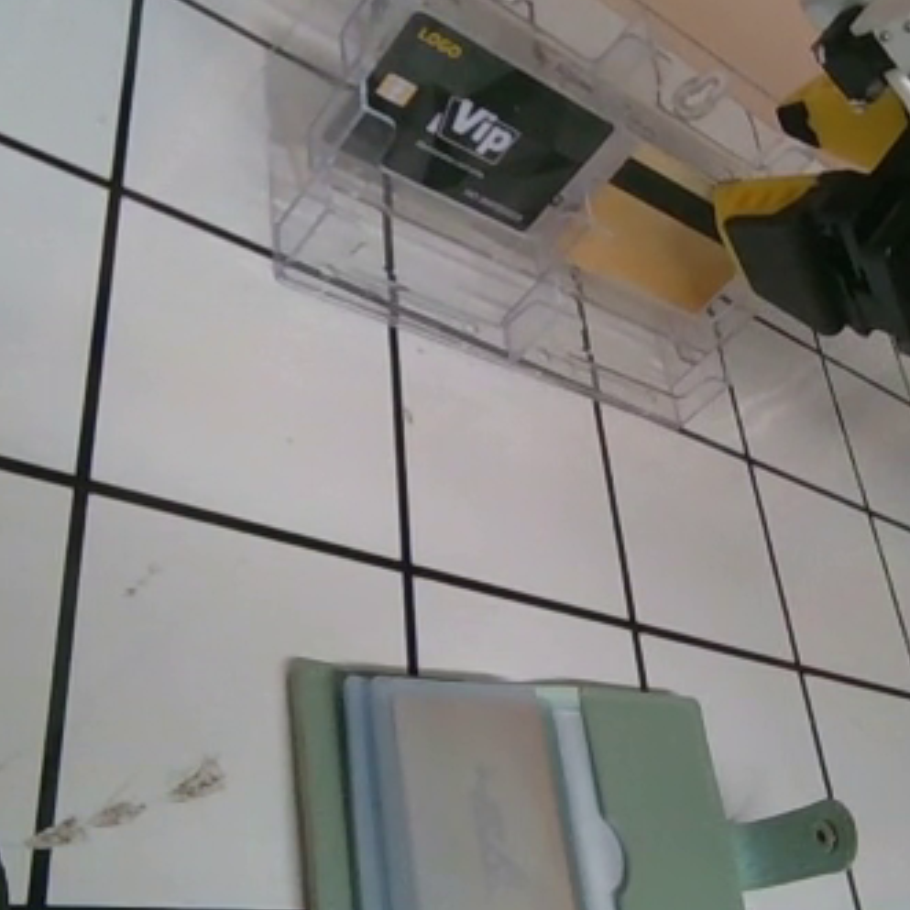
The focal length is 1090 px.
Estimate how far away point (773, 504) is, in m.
0.49
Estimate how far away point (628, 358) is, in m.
0.46
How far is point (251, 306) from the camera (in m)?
0.33
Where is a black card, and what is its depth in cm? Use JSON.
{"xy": [487, 133], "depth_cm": 37.0}
